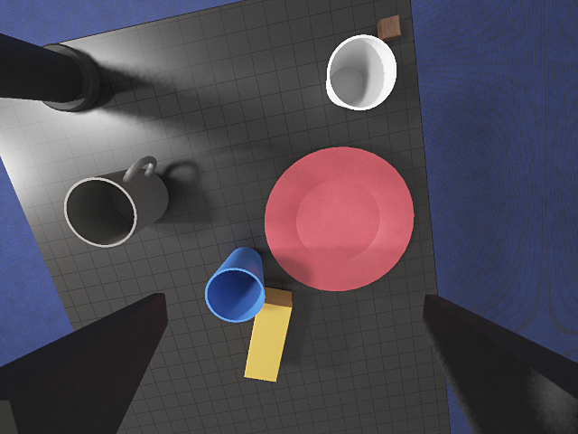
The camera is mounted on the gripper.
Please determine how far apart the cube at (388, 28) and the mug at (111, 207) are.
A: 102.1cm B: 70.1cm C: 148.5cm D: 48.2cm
D
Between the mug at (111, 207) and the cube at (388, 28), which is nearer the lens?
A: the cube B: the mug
A
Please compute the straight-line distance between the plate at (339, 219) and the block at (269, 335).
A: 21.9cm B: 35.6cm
A
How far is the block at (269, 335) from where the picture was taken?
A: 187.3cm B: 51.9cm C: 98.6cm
B
